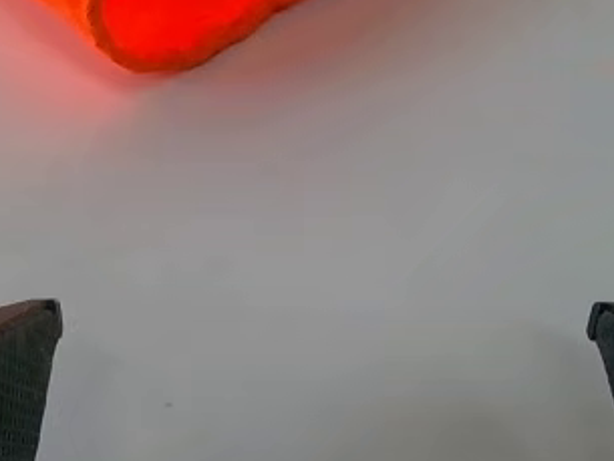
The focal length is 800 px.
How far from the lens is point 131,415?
0.364ft

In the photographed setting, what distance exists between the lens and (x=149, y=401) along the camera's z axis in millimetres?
113

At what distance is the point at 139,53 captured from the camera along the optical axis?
0.178m

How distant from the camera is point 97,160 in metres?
0.167

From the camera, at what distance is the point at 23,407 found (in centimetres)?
8.6

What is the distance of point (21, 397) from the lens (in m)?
0.085

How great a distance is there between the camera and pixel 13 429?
83 millimetres

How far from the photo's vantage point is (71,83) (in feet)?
0.620
